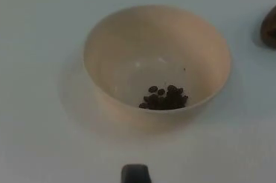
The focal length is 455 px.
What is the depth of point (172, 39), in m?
0.51
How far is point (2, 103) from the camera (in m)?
0.49
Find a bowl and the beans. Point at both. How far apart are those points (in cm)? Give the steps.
Bowl: pixel (156, 46), depth ≈ 51.4 cm
Beans: pixel (164, 98), depth ≈ 48.8 cm
Gap across the image ≈ 5.7 cm
Depth gap = 51.4 - 48.8 = 2.6 cm
Distance = sqrt(gap across the image^2 + depth gap^2) = sqrt(5.7^2 + 2.6^2) = 6.3 cm
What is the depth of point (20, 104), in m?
0.49
